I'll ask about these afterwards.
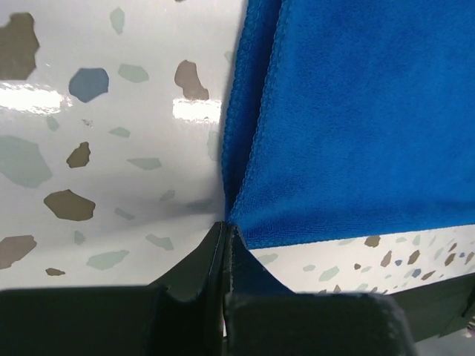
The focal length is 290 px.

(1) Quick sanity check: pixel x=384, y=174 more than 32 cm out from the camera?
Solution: Nope.
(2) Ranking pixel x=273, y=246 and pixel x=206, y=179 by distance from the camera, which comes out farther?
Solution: Pixel x=273, y=246.
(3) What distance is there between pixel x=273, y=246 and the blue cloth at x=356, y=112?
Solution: ~9.7 cm.
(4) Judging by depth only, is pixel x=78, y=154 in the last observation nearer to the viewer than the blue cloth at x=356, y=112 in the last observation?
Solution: Yep.
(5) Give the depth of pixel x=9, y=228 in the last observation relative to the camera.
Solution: ~12.9 cm.
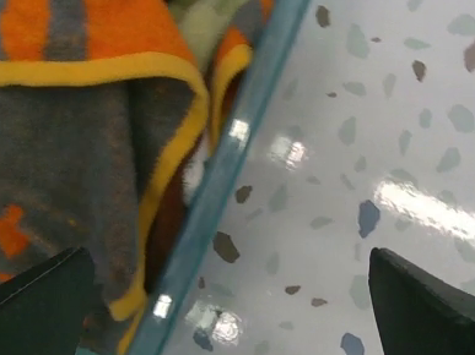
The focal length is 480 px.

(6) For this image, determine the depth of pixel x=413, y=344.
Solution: ~10.8 cm.
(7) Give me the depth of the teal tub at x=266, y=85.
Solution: ~20.6 cm.
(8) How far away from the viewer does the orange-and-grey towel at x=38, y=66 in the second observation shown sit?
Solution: ~17.2 cm.
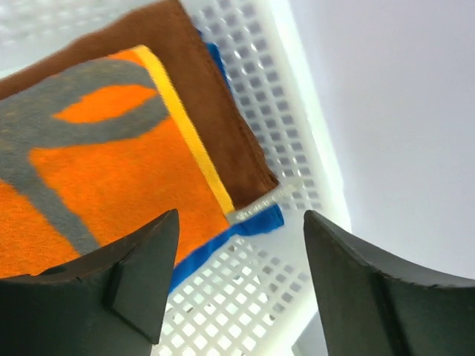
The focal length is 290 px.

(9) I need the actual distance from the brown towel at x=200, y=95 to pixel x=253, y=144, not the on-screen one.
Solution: ~4.9 cm.
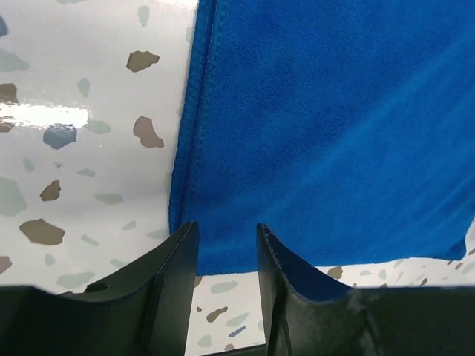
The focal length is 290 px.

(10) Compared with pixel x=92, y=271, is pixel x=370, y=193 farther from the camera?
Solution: Yep.
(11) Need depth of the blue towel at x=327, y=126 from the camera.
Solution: ~18.3 cm.
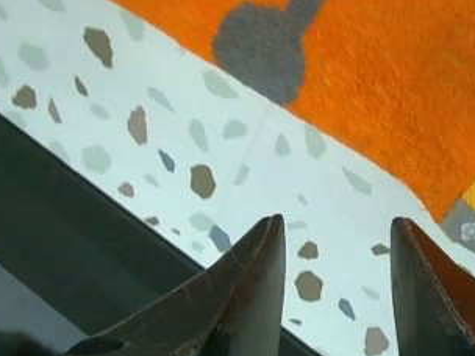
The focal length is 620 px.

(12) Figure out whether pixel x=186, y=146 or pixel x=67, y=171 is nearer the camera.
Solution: Pixel x=186, y=146.
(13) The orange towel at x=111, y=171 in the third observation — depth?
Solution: ~16.4 cm.
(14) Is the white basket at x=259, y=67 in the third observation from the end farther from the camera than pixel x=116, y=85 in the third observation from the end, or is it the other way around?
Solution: The white basket at x=259, y=67 in the third observation from the end.
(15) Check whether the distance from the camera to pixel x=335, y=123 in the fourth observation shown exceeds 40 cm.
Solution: Nope.
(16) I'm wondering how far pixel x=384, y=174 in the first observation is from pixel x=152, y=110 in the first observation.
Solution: ~15.9 cm.
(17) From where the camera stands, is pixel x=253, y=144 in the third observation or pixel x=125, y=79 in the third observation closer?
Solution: Pixel x=125, y=79 in the third observation.
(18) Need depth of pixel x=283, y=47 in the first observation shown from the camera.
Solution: ~13.2 cm.
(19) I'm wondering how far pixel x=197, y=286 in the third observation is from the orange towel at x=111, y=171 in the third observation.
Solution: ~12.5 cm.
